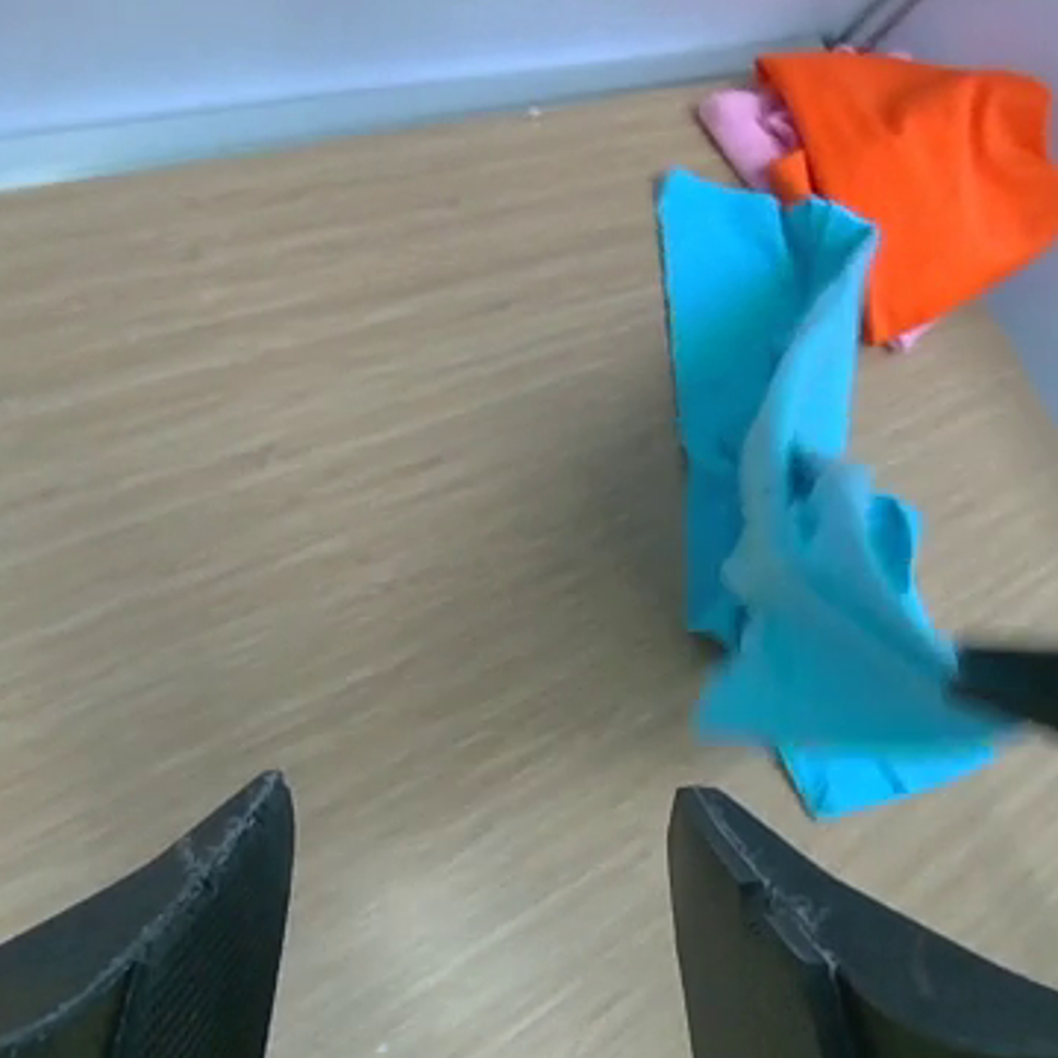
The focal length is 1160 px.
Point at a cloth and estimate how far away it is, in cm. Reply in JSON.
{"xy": [933, 151], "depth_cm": 78.4}
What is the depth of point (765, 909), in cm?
10.0
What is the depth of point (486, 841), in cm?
55.4
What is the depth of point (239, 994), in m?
0.119
